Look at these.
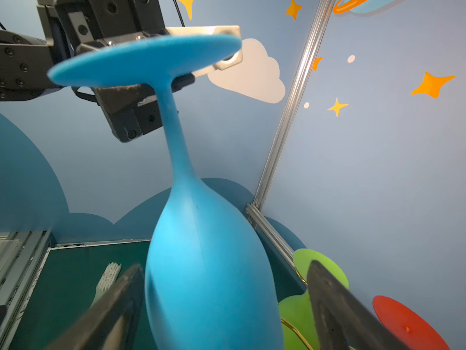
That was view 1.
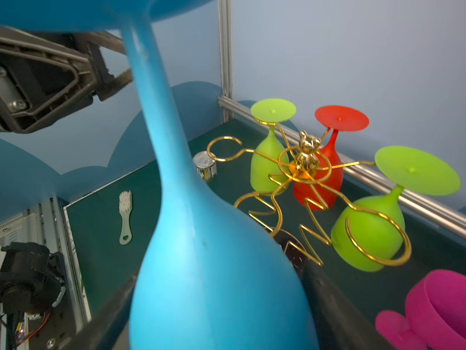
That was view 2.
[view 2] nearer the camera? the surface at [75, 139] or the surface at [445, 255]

The surface at [445, 255] is closer.

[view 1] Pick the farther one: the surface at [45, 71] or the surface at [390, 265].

The surface at [390, 265], it's more distant.

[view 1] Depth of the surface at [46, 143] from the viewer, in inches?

Maybe 18.9 in.

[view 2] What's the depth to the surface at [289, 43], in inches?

Around 22.5 in.

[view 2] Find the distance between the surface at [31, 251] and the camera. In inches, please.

That's 14.2 in.

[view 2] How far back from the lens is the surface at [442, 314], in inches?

12.9 in.

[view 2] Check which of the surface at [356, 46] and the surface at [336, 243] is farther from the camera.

The more distant is the surface at [356, 46].

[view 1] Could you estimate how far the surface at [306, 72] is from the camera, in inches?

Estimated at 27.6 in.

